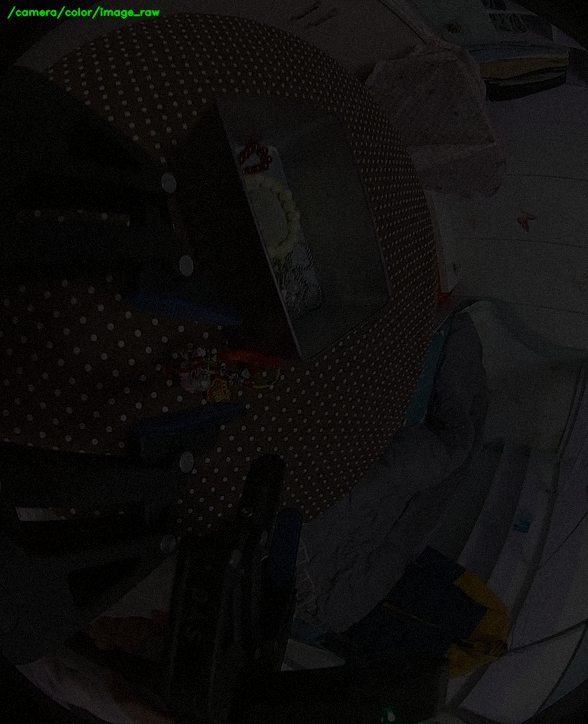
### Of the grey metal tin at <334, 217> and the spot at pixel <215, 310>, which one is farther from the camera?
The grey metal tin at <334, 217>

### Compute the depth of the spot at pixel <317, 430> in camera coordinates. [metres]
About 0.251 meters

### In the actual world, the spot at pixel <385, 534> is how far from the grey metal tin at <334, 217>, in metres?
About 1.043 meters

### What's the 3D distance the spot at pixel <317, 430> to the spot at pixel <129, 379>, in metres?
About 0.168 meters

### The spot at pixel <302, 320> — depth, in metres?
About 0.204 meters

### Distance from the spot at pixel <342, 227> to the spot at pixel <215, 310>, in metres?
About 0.129 meters

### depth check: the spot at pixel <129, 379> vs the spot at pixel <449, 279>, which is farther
The spot at pixel <449, 279>

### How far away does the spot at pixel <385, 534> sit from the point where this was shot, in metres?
About 0.869 meters

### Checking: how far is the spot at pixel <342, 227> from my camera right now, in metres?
About 0.180 meters

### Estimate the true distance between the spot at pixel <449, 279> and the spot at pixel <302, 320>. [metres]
About 1.442 meters

